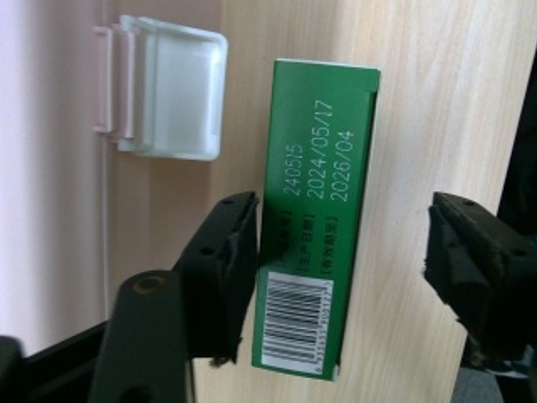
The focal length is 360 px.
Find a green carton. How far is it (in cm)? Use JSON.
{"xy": [323, 91], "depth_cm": 7.8}
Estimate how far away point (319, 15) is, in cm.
21.8
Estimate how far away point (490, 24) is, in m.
0.212
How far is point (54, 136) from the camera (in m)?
0.104
